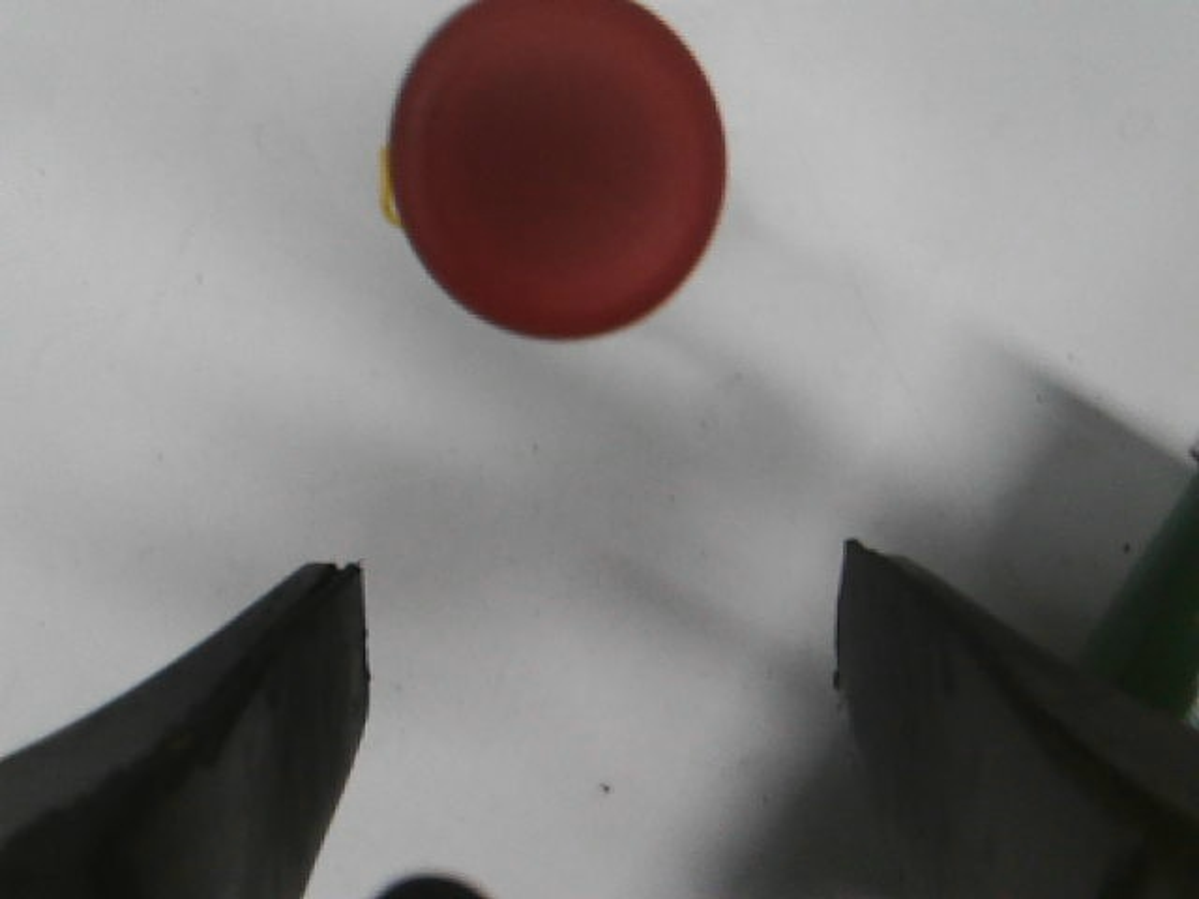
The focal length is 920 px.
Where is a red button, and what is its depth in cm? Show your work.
Location: (555, 158)
Edge pixels: (390, 168), (724, 168)
Span in the image = 724 - 390 = 334 px
True span ≈ 3.8 cm
Distance from the camera = focal length * true span / span in the image = 920 * 3.8 / 334 = 10.5 cm
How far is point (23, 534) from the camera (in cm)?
18.0
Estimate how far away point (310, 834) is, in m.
0.104
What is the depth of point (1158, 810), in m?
0.067
